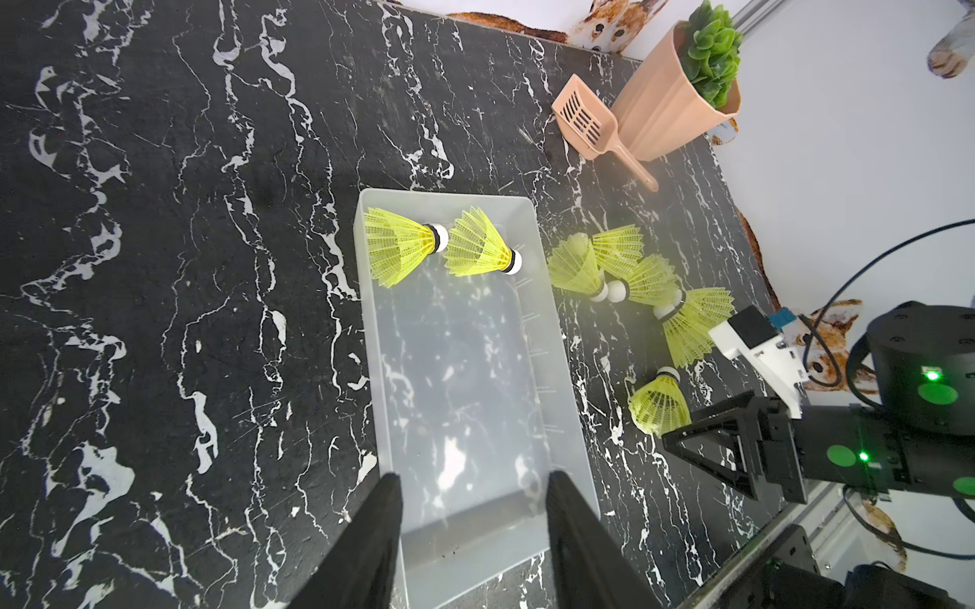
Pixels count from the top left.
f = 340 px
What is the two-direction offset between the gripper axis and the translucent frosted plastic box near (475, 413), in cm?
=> left: 0.1, down: 15.1
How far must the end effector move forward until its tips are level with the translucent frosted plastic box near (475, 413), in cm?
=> 18.1
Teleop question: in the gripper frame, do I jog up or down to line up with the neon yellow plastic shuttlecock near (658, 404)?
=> down
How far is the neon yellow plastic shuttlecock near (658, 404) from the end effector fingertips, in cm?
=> 38.5
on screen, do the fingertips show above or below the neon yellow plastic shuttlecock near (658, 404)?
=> below
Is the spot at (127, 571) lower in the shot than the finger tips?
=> yes
